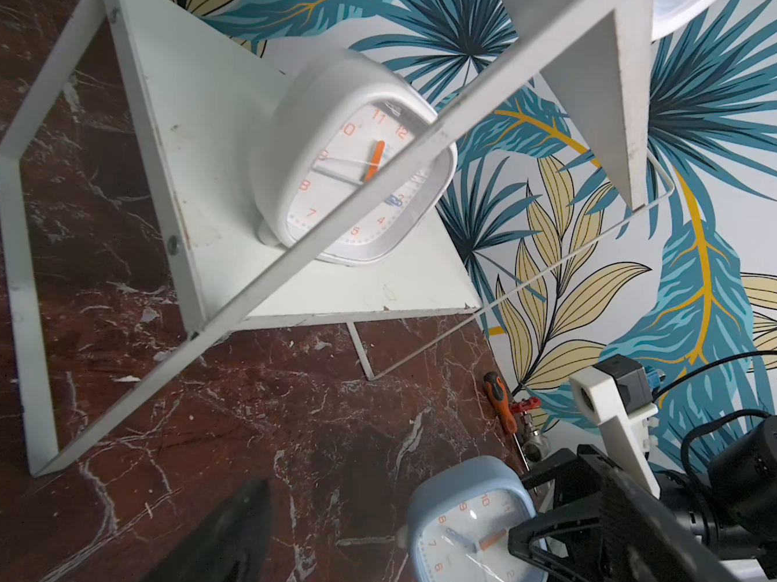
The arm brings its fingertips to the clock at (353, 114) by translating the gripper 3.4 centimetres left, 6.9 centimetres up and 11.0 centimetres forward.
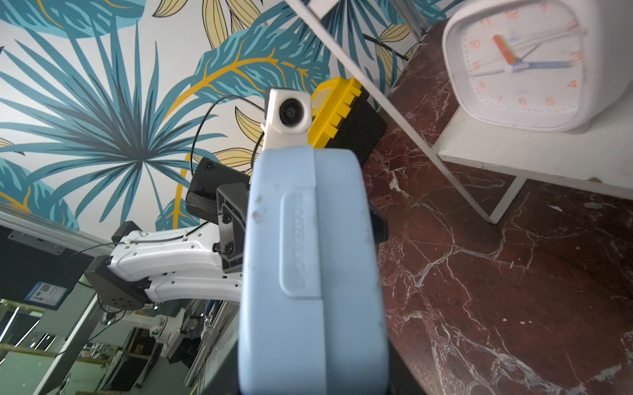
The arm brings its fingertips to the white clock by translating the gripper 14.0 centimetres right, 9.6 centimetres up and 9.6 centimetres forward.
